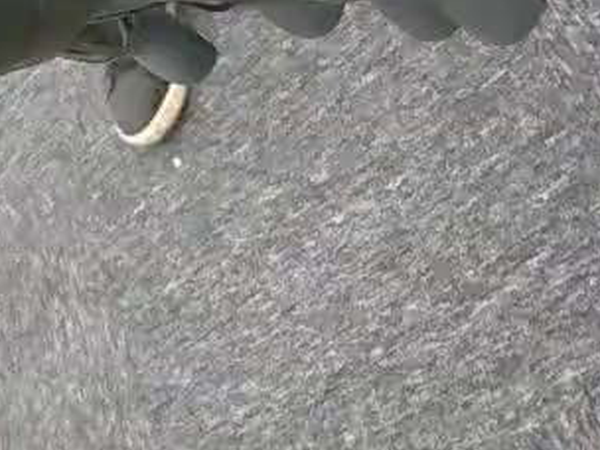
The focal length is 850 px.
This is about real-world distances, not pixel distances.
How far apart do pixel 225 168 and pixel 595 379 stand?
395 mm

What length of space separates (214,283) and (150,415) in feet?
0.467

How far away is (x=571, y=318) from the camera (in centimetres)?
58.3

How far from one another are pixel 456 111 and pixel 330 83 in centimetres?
12.9

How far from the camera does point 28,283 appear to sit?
0.944 metres

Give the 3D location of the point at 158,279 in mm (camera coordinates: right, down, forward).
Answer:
(-136, 54, 828)

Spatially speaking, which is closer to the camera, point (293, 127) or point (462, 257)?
point (462, 257)

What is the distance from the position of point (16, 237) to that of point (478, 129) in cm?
55.7

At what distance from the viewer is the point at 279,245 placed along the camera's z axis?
2.463 feet

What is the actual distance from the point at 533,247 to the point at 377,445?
195 millimetres

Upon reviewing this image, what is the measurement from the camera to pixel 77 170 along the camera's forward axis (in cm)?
92.7

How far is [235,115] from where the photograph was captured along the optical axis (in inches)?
31.93

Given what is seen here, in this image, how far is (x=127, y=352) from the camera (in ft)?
2.736

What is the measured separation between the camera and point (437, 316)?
644 millimetres

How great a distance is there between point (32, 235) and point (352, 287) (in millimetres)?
426

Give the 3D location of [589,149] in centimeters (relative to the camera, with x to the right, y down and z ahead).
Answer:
(20.7, -5.4, 60.3)

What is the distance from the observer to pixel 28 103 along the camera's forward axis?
100.2 centimetres

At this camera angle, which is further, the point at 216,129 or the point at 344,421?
the point at 216,129

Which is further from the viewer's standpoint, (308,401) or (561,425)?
(308,401)

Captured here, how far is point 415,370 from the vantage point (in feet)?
2.117

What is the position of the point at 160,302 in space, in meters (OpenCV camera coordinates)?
(-0.133, 0.077, 0.820)
